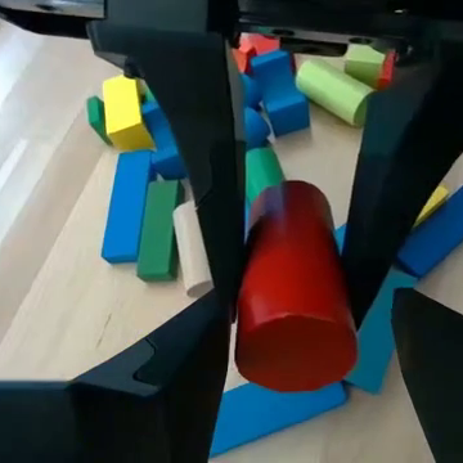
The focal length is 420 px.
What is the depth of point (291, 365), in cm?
9.9
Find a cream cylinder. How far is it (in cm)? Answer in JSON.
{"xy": [197, 278], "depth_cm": 27.1}
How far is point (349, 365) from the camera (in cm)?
10.0
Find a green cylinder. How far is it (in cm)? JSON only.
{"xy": [340, 94], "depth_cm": 30.4}
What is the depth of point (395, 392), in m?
0.24
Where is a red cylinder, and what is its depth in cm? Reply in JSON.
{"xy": [297, 329], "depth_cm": 9.3}
